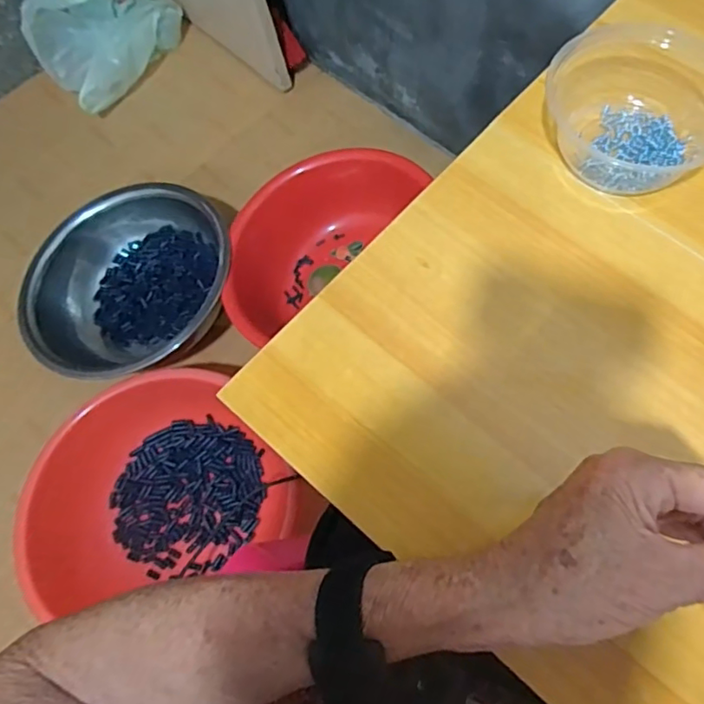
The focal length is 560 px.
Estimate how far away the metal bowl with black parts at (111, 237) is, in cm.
89.1
